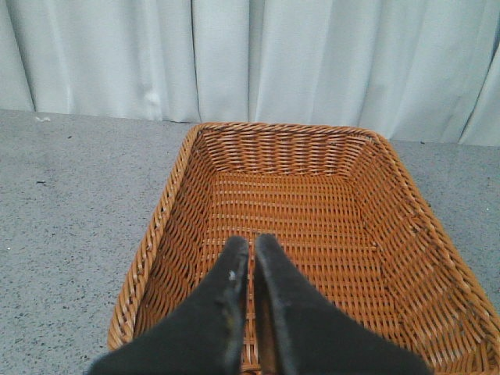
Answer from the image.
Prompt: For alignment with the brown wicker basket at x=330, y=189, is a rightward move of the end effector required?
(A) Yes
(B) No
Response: A

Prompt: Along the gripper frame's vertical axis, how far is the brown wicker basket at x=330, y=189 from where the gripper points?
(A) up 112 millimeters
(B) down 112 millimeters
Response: B

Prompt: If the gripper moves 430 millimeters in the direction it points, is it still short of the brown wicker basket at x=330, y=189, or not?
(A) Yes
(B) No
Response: B

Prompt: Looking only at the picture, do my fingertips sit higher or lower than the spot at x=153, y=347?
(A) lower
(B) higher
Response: B

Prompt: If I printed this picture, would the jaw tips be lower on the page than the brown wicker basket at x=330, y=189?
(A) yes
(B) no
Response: A

